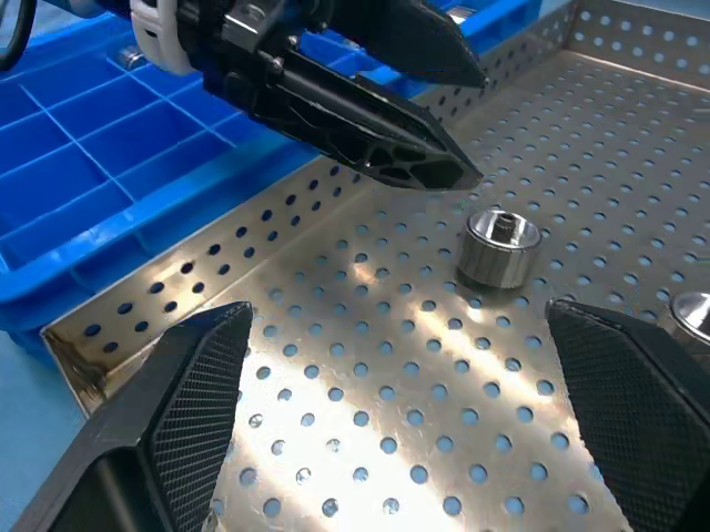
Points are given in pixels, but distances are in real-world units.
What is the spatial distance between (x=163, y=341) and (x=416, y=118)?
0.11 m

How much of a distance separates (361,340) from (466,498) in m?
0.08

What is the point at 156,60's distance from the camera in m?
0.15

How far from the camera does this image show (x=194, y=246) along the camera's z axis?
0.20 metres

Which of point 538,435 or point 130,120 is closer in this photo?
point 538,435

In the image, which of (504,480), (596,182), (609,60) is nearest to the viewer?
(504,480)

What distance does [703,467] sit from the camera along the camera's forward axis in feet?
0.19

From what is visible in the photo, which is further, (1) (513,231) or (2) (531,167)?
(2) (531,167)

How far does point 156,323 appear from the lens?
21.2cm

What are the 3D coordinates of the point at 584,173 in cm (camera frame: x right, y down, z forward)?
(15.0, -5.8, 27.8)

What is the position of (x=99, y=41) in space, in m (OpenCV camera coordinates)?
(-0.198, -0.176, 0.344)

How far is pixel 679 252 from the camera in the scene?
233 mm

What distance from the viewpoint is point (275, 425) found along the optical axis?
18.6 centimetres

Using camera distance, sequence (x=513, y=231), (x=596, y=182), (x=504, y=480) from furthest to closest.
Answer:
(x=596, y=182) → (x=513, y=231) → (x=504, y=480)

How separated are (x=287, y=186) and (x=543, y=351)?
149mm

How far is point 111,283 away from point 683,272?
279 mm

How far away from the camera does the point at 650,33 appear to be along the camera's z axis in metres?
0.33

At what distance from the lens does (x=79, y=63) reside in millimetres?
340

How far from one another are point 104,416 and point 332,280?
0.18m

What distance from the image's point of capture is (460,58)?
0.17m

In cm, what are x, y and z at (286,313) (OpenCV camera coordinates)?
(-3.2, 2.5, 22.4)

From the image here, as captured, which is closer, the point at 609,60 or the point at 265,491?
the point at 265,491

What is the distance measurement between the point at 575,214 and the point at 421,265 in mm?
100
